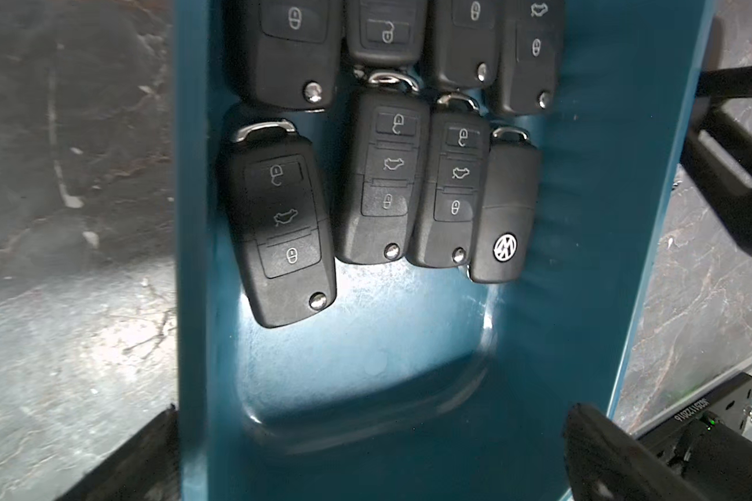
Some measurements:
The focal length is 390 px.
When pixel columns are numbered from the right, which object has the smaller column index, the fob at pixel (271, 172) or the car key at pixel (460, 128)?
the car key
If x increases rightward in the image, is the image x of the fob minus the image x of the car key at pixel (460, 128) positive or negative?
negative
